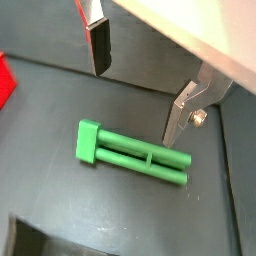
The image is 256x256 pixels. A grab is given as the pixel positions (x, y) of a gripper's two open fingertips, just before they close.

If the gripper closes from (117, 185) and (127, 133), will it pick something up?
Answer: Yes

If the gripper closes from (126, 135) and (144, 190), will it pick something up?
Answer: Yes

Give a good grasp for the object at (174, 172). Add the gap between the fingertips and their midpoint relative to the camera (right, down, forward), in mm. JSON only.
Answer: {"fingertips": [[128, 186], [134, 136]], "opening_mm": 59, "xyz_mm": [9, 34, 221]}

